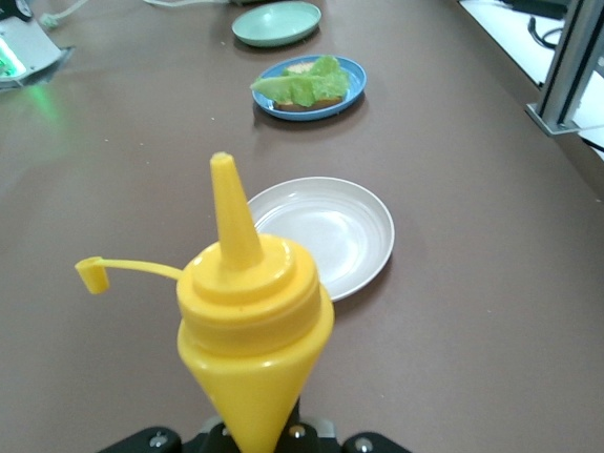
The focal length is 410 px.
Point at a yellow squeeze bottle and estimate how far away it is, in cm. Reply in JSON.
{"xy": [254, 302], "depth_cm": 9.9}
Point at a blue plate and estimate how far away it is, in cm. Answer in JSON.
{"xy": [357, 74], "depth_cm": 70.3}
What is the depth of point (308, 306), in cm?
10.3
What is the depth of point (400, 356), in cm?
39.1
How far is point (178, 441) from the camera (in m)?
0.112
